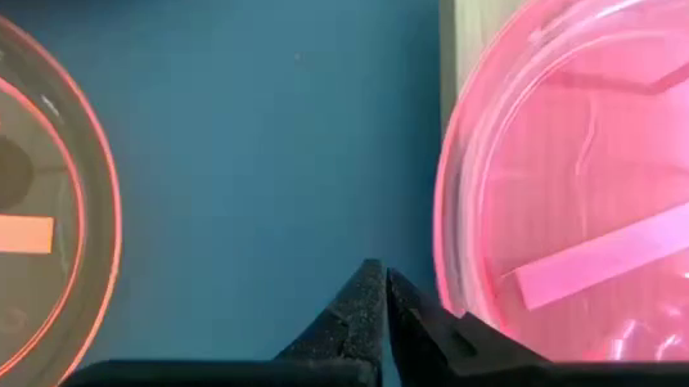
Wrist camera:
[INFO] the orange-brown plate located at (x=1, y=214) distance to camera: 13.7 centimeters
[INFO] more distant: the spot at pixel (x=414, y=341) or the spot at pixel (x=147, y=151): The spot at pixel (x=147, y=151)
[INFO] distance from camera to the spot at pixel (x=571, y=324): 14.6 centimeters
